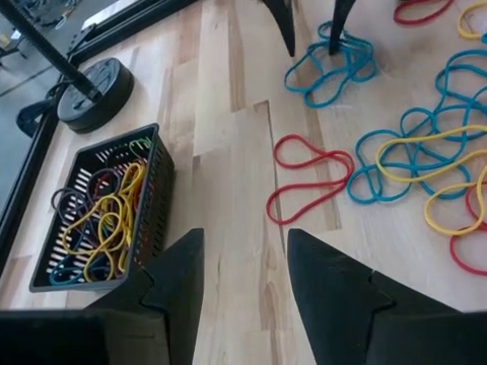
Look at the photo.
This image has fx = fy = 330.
I need to line up with the black slotted bin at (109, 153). How far sideways? Measure in cm. Round it. Answer in a sentence. My estimate is 12 centimetres left.
How far is the black slotted bin from me, looking through this camera? Measure in cm. Round it. Tell me briefly. About 35 centimetres from the camera.
